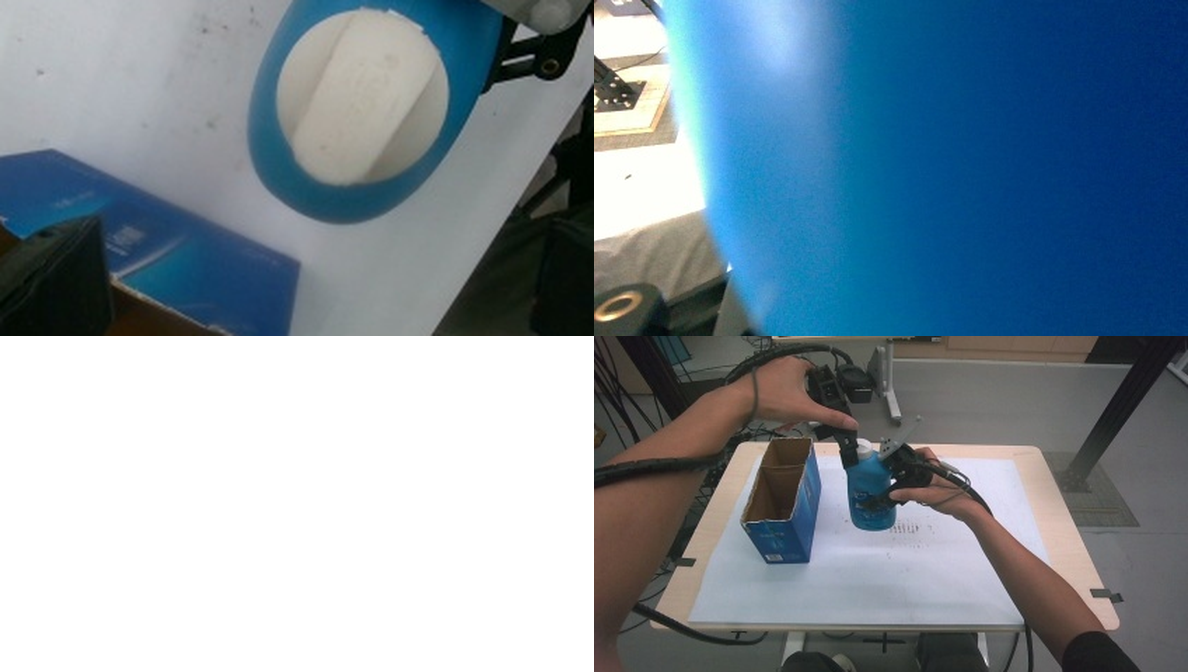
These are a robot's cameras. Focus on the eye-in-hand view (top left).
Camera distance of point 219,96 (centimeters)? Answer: approximately 40.0 centimeters
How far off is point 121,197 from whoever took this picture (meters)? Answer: approximately 0.372 meters
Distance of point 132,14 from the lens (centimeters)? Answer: approximately 39.4 centimeters
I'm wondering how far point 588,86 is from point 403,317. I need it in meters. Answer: approximately 0.239 meters
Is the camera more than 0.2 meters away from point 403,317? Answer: yes
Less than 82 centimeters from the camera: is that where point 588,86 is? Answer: yes
